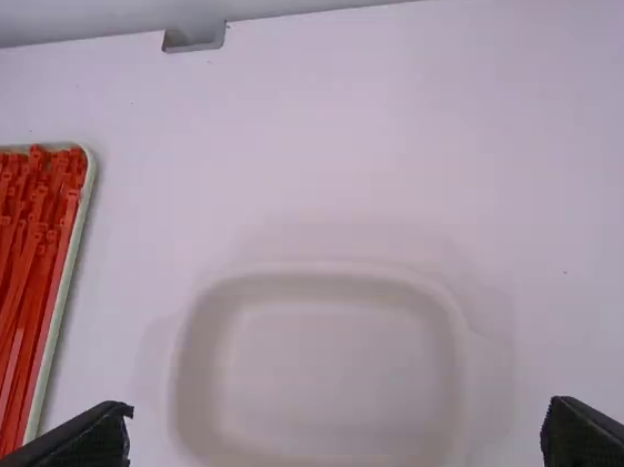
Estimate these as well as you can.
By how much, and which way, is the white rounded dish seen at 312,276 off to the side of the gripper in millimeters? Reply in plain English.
17 millimetres left or so.

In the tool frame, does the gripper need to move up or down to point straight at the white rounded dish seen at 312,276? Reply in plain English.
It's down in the gripper's frame.

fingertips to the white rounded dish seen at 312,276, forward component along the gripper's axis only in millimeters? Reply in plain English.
Approximately 192 millimetres.

